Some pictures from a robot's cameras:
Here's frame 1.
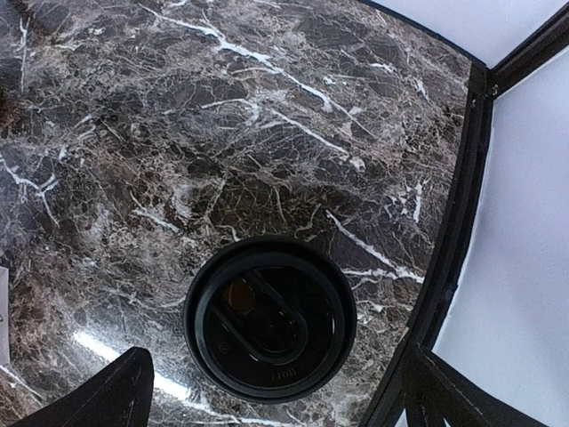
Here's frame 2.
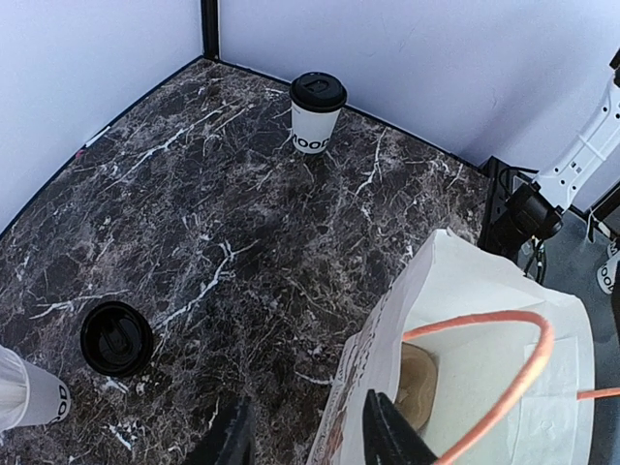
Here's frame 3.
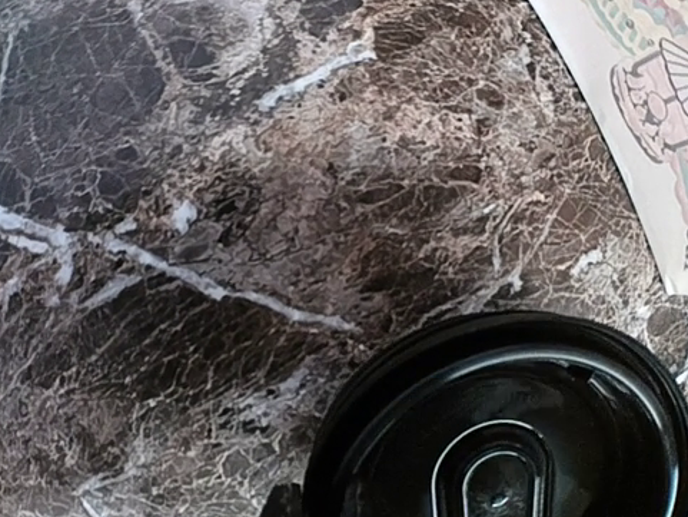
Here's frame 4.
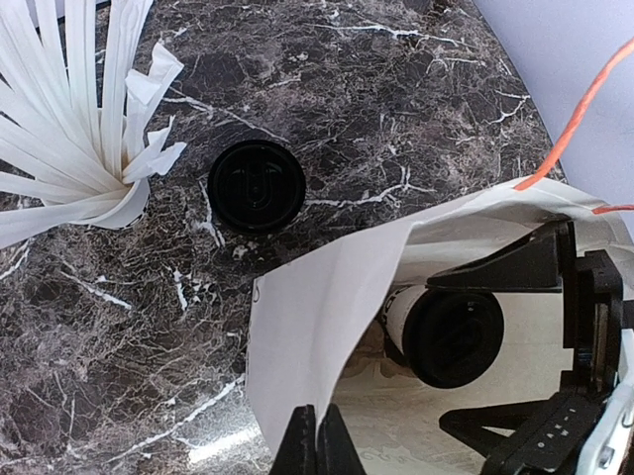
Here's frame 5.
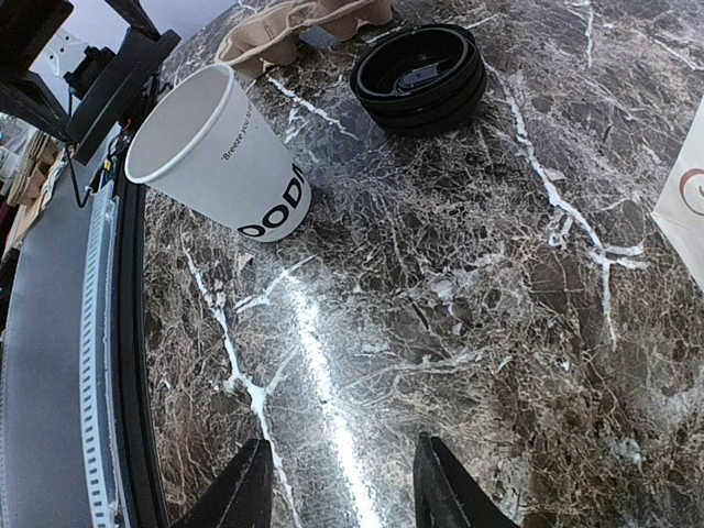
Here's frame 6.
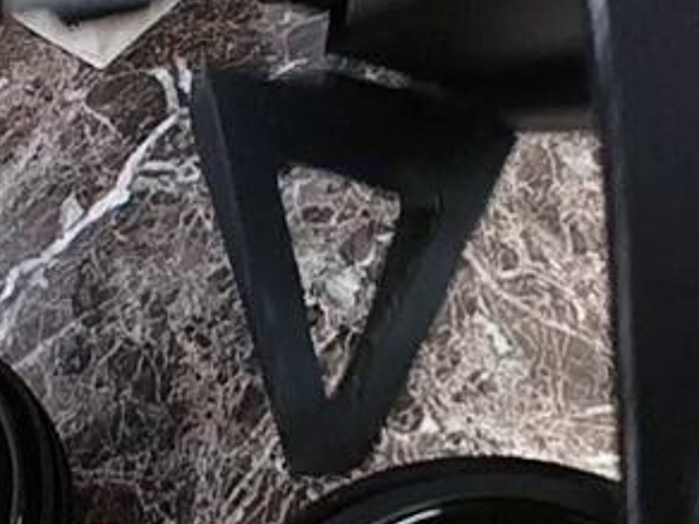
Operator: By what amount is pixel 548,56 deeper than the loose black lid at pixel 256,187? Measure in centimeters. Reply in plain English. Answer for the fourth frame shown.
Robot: Relative to the camera, pixel 548,56 is deeper than the loose black lid at pixel 256,187 by 18.8 cm.
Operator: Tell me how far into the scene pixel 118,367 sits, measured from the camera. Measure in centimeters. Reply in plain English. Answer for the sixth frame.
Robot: Pixel 118,367 has a depth from the camera of 24.3 cm.
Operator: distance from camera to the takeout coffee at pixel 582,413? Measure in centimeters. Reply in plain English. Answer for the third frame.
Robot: The distance from the camera to the takeout coffee at pixel 582,413 comes out to 9.8 cm.
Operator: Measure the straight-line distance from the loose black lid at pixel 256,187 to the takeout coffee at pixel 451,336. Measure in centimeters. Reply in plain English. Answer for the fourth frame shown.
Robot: The segment joining the loose black lid at pixel 256,187 and the takeout coffee at pixel 451,336 has a length of 21.6 cm.
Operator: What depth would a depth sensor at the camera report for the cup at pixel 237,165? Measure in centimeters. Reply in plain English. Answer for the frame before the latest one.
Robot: The scene depth at the cup at pixel 237,165 is 19.8 cm.
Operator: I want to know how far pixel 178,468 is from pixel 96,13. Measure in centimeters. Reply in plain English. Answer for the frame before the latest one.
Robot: Going straight from pixel 178,468 to pixel 96,13 covers 79.9 cm.
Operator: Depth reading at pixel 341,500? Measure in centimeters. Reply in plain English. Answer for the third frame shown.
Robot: The depth of pixel 341,500 is 8.3 cm.
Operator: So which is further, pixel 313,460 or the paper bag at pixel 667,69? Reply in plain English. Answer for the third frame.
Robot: Between pixel 313,460 and the paper bag at pixel 667,69, the one lying at greater depth is the paper bag at pixel 667,69.
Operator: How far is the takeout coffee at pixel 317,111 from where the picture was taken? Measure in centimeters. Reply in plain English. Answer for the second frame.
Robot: From the lens, the takeout coffee at pixel 317,111 is about 46.5 cm away.
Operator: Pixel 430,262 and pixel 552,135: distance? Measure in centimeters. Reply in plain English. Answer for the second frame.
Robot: The estimated distance from pixel 552,135 to pixel 430,262 is 59.3 cm.
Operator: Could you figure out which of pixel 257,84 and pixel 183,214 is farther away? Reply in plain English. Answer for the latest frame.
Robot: Looking at pixel 257,84 and pixel 183,214, the one further back is pixel 183,214.
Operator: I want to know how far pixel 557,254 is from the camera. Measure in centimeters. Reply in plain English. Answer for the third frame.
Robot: Seen from the camera, pixel 557,254 lies at a depth of 15.9 cm.
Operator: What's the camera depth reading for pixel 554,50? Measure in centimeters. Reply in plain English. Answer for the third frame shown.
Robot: Pixel 554,50 has a depth from the camera of 16.1 cm.
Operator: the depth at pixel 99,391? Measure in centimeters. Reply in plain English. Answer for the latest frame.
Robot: Looking through the camera, pixel 99,391 is about 23.9 cm away.
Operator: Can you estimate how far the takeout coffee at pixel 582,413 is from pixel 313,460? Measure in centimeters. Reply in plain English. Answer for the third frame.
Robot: Between pixel 313,460 and the takeout coffee at pixel 582,413, the distance is 6.0 cm.
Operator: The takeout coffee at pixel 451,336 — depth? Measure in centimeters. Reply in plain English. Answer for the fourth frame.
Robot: The camera sees the takeout coffee at pixel 451,336 at a depth of 23.0 cm.
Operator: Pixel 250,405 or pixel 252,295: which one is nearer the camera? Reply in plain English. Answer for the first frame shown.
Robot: Looking at pixel 250,405 and pixel 252,295, what sits nearer the lens is pixel 252,295.
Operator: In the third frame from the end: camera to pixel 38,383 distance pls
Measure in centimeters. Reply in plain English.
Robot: In camera coordinates, pixel 38,383 has a depth of 25.1 cm.
